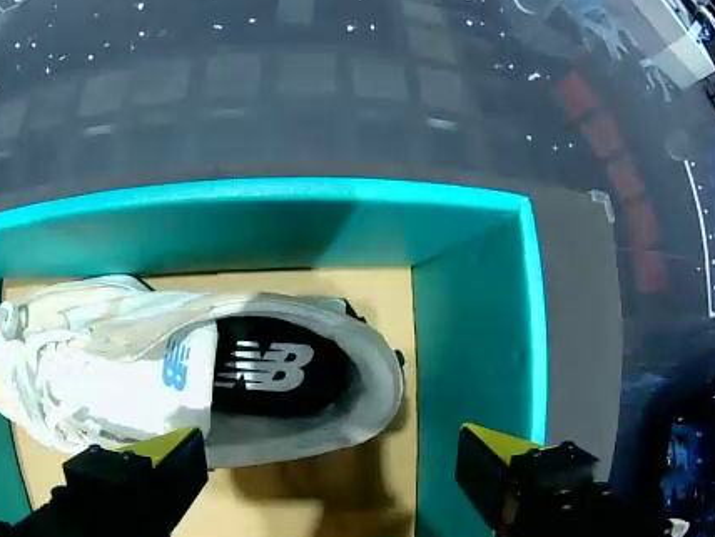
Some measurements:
the depth at point (x=76, y=283)? Use a full sentence. Measured from the camera, point (x=76, y=283) is 200 mm away.
how far point (x=111, y=276) from point (x=386, y=372)
Use a full sentence. The distance from point (x=111, y=276) to point (x=386, y=372) is 199 mm.
Quick one: point (x=111, y=276) or point (x=328, y=22), which is farther out from the camera? Use a full sentence. Of point (x=328, y=22) and point (x=111, y=276), the one with the larger depth is point (x=328, y=22).
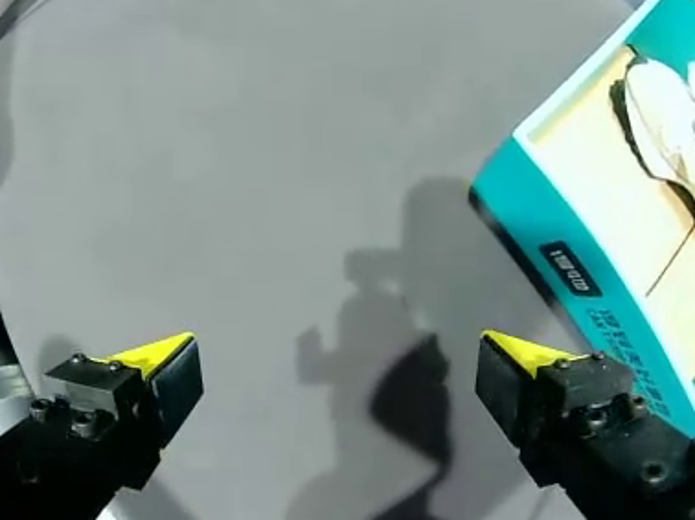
the depth at point (x=552, y=217)? Use a full sentence. Measured from the camera, point (x=552, y=217) is 244 mm away.
how far point (x=396, y=206) from point (x=70, y=388)
Use a full sentence. The distance from point (x=396, y=206) to point (x=70, y=388) is 323 mm.
Quick one: point (x=70, y=388) or point (x=407, y=302), which is farther out from the camera? Use a full sentence. Of point (x=407, y=302) and point (x=70, y=388), the one with the larger depth is point (x=407, y=302).
